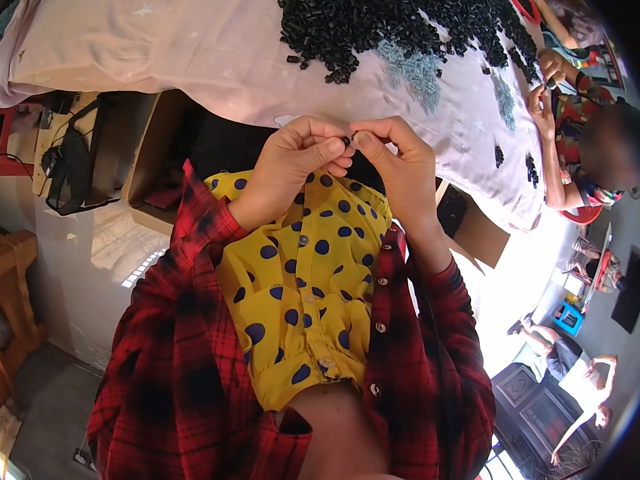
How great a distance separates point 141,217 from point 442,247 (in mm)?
714

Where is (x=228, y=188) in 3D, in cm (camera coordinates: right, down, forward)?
(-13.2, -7.6, 33.5)

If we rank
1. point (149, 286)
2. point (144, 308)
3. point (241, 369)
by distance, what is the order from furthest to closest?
point (149, 286) → point (144, 308) → point (241, 369)

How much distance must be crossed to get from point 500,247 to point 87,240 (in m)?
2.320

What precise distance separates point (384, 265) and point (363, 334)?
0.130m

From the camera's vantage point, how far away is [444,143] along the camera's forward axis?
354 mm

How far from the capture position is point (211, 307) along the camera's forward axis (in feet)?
0.588

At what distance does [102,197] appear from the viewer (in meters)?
0.635

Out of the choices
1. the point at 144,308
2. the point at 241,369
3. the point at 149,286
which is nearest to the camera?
the point at 241,369

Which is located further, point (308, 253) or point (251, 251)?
point (308, 253)

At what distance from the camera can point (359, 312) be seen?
0.234 metres

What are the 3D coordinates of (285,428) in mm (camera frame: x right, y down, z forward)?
(-19, 130, 132)

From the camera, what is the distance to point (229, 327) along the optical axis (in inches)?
6.50

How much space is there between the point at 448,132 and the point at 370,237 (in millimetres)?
234

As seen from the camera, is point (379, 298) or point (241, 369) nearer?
point (241, 369)

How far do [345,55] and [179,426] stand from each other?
0.422 metres

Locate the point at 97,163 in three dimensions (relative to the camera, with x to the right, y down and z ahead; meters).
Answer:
(-0.804, -0.287, 0.590)

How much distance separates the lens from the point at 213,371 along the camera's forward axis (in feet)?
0.452

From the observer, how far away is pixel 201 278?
0.201m

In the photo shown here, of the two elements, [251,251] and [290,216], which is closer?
[251,251]

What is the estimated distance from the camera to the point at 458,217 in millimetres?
1051

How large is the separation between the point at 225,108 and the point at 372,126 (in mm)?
235

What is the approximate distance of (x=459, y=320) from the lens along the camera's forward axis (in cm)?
30.8
